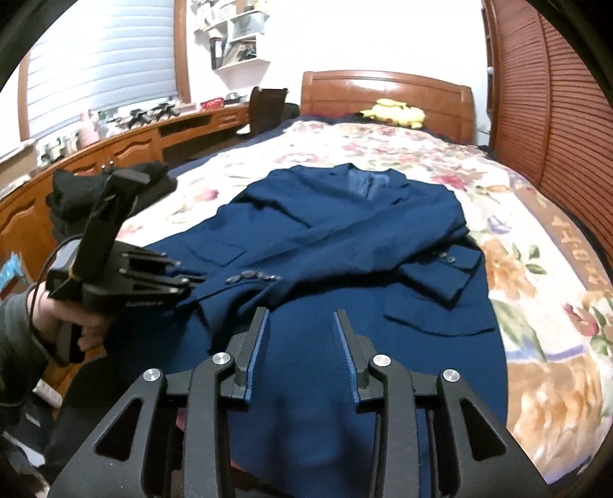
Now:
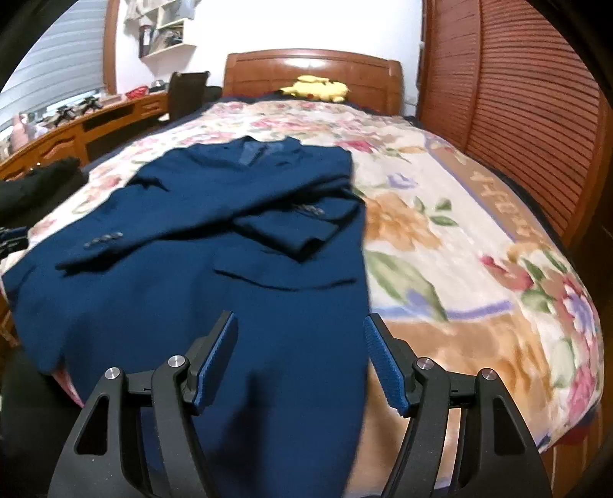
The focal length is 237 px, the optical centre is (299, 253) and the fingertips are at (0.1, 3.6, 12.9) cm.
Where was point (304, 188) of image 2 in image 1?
[444, 237]
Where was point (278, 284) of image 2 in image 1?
[438, 330]
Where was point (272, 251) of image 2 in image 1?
[424, 298]
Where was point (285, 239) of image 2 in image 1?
[436, 288]
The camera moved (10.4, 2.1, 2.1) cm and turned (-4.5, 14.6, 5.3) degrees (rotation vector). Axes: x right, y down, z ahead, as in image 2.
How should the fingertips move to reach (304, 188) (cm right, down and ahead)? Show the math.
In image 1: (444, 237)
Lens distortion: too large to triangulate
Depth ≈ 30.6 cm
Right of the camera ≈ 0.7 cm
Down from the camera ≈ -8.6 cm
From the fingertips = (right, down, depth) − fingertips = (0.7, -8.6, 30.6) − (0.1, 3.6, 12.9) = (0.6, -12.2, 17.7) cm
Between the fingers? no
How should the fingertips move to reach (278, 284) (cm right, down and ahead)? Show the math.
In image 1: (438, 330)
Lens distortion: too large to triangulate
Depth ≈ 20.1 cm
Right of the camera = (x − centre x) × depth ÷ focal length = (278 − 299) × 20.1 ÷ 237 = -1.8 cm
Down from the camera = (y − centre y) × depth ÷ focal length = (284 − 253) × 20.1 ÷ 237 = 2.6 cm
From the fingertips = (right, down, depth) − fingertips = (-1.8, 2.6, 20.1) − (0.1, 3.6, 12.9) = (-1.9, -1.0, 7.2) cm
Between the fingers? no
